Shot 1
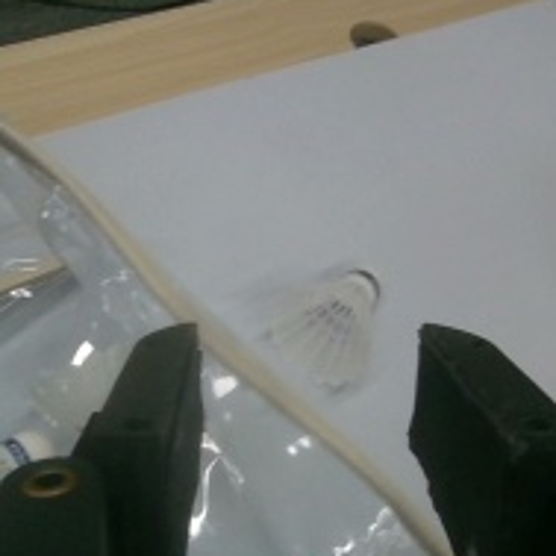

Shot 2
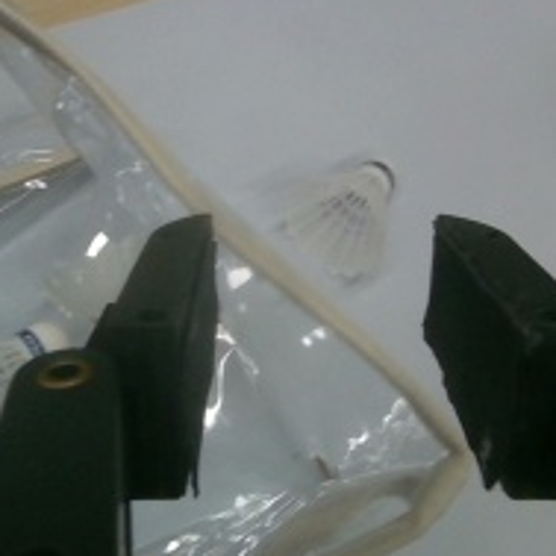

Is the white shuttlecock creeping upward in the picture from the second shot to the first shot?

no

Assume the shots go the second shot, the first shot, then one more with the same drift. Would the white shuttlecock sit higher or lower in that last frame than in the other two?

lower

